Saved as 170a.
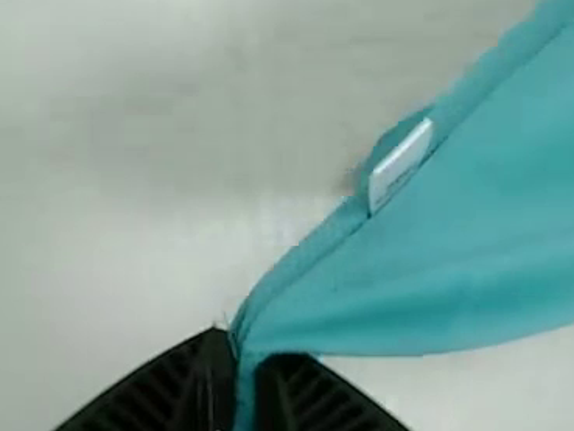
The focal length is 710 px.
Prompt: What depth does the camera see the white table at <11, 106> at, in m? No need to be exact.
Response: approximately 0.25 metres

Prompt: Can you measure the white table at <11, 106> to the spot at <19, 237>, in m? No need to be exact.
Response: approximately 0.05 metres

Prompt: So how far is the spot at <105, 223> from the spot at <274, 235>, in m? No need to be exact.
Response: approximately 0.06 metres

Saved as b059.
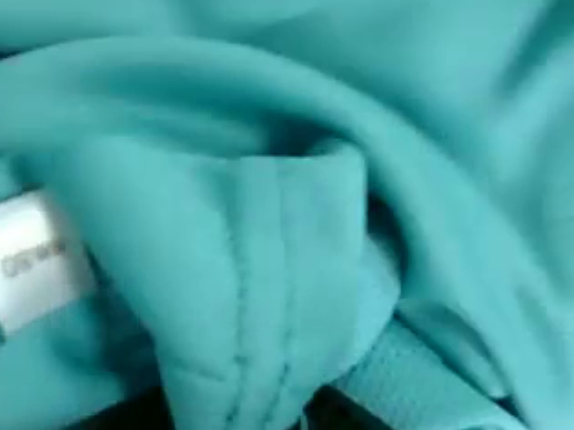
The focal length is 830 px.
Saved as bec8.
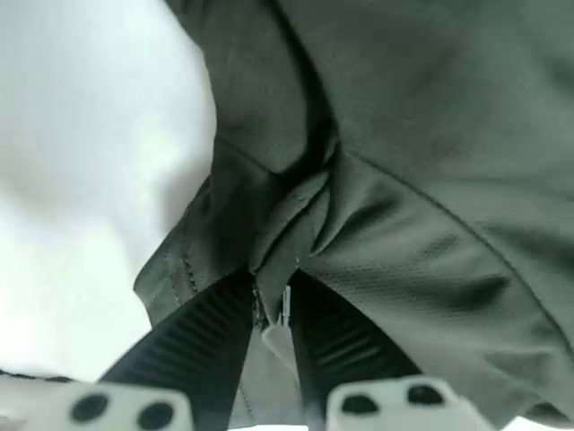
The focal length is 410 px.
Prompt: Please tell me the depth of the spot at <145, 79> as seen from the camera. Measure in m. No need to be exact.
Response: approximately 0.11 metres

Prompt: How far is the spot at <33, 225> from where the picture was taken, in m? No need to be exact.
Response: approximately 0.13 metres

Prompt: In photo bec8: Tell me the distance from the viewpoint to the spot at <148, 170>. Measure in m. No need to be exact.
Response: approximately 0.12 metres

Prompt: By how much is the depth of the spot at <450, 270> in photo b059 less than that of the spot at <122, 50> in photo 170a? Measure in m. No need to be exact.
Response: 0.12 metres

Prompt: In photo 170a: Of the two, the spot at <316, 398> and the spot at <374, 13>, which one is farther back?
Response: the spot at <374, 13>

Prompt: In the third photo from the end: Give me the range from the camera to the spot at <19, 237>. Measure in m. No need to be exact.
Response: approximately 0.26 metres

